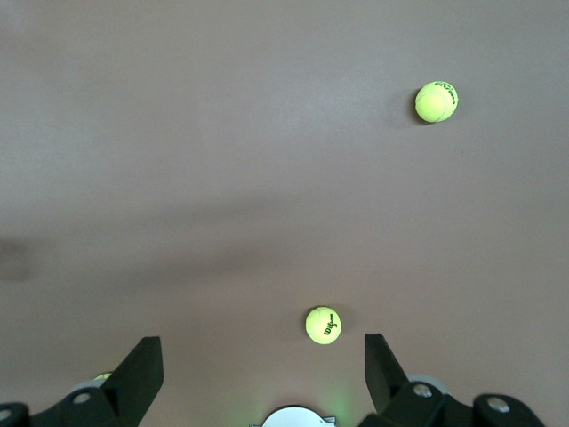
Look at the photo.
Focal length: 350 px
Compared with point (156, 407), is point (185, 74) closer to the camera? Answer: Yes.
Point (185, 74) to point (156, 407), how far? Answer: 684 mm.
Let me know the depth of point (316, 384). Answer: 731 mm.
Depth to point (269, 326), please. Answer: 700 mm.
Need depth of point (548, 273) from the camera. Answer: 683 mm.
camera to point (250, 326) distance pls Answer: 699 mm.
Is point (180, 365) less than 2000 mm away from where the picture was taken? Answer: Yes.
